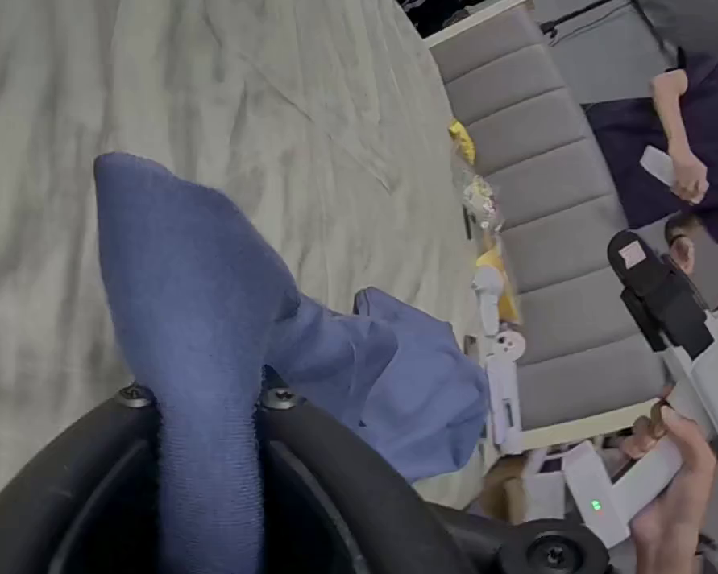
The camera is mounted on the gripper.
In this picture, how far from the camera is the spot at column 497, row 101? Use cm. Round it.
Approximately 120cm

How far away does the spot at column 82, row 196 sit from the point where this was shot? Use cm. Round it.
Approximately 15cm

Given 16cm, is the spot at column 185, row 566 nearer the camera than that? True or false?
True

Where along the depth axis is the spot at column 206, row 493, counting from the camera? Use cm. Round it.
Approximately 8cm

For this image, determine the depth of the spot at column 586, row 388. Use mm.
Approximately 988mm

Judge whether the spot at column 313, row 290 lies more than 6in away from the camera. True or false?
True

